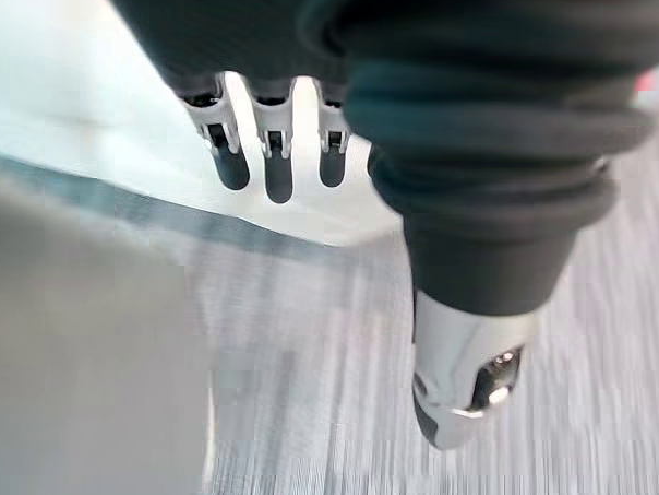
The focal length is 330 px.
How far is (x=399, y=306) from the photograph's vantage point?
688 millimetres

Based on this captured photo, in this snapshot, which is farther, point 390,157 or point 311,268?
point 311,268

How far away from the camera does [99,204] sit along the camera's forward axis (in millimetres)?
511

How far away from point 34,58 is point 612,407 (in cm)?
136.2

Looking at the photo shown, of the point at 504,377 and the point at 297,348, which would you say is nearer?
the point at 504,377

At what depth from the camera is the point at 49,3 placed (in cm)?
22.0

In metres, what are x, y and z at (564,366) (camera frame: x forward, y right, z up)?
(0.864, 0.620, -0.314)

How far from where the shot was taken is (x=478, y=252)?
0.198ft

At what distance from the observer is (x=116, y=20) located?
0.23 metres

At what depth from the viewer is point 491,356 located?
7.3cm

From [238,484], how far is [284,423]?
0.10m

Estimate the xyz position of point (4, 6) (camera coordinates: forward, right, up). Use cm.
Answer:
(22.2, -21.6, 16.1)

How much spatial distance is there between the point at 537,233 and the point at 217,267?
1.812ft

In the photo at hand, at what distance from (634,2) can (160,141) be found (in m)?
0.37

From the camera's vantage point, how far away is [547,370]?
0.83 m

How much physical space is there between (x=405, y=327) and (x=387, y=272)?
0.392 feet

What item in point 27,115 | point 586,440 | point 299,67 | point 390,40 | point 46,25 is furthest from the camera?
point 586,440

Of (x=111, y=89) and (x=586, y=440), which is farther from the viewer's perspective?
(x=586, y=440)

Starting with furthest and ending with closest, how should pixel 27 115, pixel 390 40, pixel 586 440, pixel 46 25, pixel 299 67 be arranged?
pixel 586 440, pixel 27 115, pixel 46 25, pixel 299 67, pixel 390 40

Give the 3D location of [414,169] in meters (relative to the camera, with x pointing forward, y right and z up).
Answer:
(0.061, 0.015, 0.014)

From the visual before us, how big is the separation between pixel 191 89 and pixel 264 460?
1.873ft

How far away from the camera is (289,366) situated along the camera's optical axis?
0.57 meters

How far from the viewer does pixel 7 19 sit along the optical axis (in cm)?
23.1
